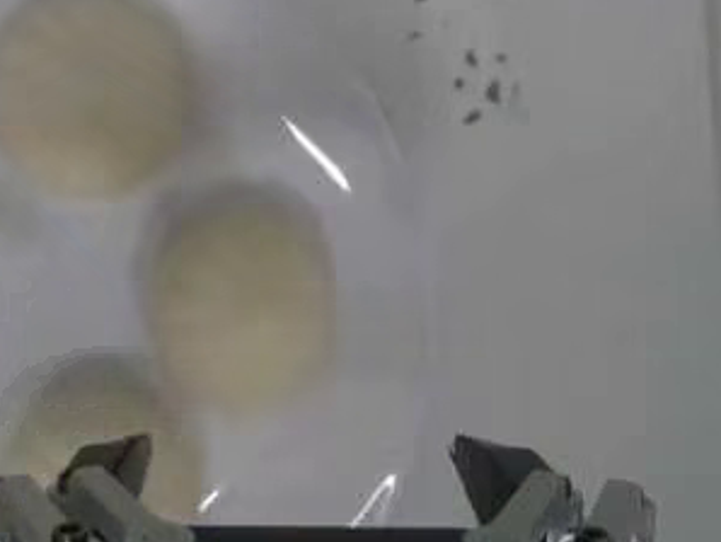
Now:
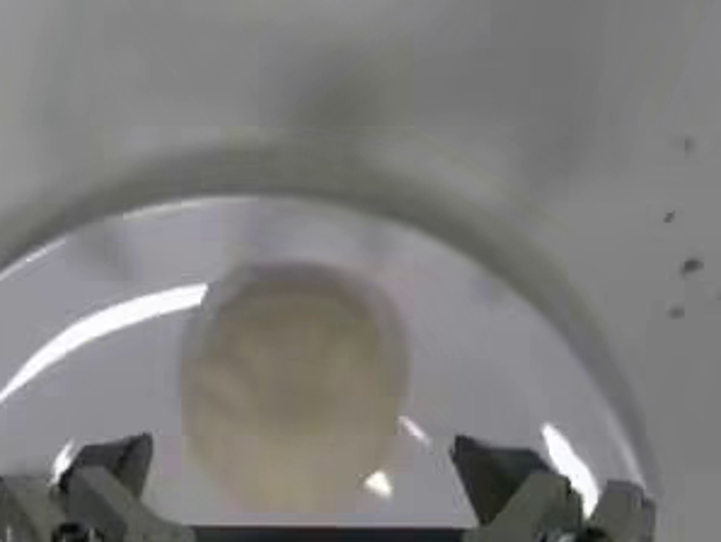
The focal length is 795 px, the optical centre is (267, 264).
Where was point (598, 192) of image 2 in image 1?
out of view
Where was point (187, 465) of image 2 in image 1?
out of view
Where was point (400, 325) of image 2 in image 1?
[180, 34]
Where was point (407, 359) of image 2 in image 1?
[189, 68]
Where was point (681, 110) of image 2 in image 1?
out of view
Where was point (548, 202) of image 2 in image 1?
out of view
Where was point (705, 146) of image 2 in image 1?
out of view
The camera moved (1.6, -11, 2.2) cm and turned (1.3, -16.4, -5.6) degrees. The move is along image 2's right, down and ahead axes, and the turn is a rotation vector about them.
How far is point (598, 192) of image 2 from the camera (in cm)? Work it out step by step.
In image 1: out of view, so can't triangulate
Depth ≈ 32.7 cm
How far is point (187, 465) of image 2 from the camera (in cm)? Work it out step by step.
In image 1: out of view, so can't triangulate
Depth ≈ 30.6 cm
